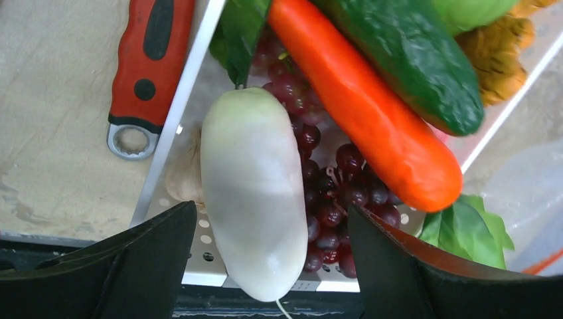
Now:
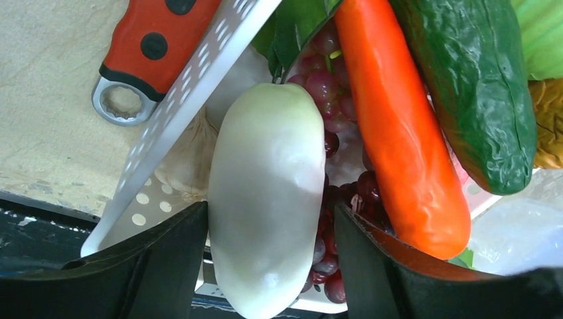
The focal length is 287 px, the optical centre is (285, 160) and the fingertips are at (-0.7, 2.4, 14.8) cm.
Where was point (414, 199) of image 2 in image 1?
[393, 156]
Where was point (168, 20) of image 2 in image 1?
[151, 66]
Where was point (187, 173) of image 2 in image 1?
[193, 186]
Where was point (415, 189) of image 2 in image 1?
[390, 146]
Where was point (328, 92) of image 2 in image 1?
[294, 90]
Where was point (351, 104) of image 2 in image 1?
[314, 93]
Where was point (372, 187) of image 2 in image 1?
[349, 158]
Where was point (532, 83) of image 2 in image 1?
[467, 35]
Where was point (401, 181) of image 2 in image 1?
[376, 143]
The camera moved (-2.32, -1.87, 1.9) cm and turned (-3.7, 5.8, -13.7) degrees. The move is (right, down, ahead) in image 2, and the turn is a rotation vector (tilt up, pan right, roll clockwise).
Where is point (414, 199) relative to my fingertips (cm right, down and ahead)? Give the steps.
Match in image 1: (393, 156)
Lens distortion: small
With the camera's turn undone = (393, 156) rotated by (3.7, -5.8, 13.7) degrees = (361, 160)
Shift in x = 361 - 414 = -53 px
Pixels from centre = 361 - 285 = 76 px
Depth = (focal length * move right - pixels from centre * move ahead) / shift = (287 * (-2.32) - 76 * 1.9) / (-53) = (-665.84 - 144.4) / (-53) = -810.24 / (-53) = 15.3 cm
Right of the camera = (x - centre x) * depth / focal length = (414 - 285) * 15.3 / 287 = 6.9 cm
Down from the camera = (y - centre y) * depth / focal length = (199 - 160) * 15.3 / 287 = 2.1 cm
Offset = (right, down, depth) - fingertips = (6.9, 2.1, 15.3) - (-0.7, 2.4, 14.8) = (7.6, -0.3, 0.5) cm
Would the fingertips close on that exact spot? no
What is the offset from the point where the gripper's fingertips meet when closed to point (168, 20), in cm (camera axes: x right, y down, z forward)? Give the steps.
Match in image 1: (151, 66)
Lens distortion: small
With the camera's turn undone = (151, 66) rotated by (3.7, -5.8, 13.7) degrees = (141, 4)
Shift in x = 141 - 168 = -27 px
Pixels from centre = 141 - 285 = -144 px
Depth = (focal length * move right - pixels from centre * move ahead) / shift = (287 * (-2.32) - (-144) * 1.9) / (-27) = (-665.84 - (-273.6)) / (-27) = -392.24 / (-27) = 14.5 cm
Right of the camera = (x - centre x) * depth / focal length = (168 - 285) * 14.5 / 287 = -5.9 cm
Down from the camera = (y - centre y) * depth / focal length = (20 - 160) * 14.5 / 287 = -7.1 cm
Offset = (right, down, depth) - fingertips = (-5.9, -7.1, 14.5) - (-0.7, 2.4, 14.8) = (-5.2, -9.5, -0.3) cm
Would the fingertips close on that exact spot? no
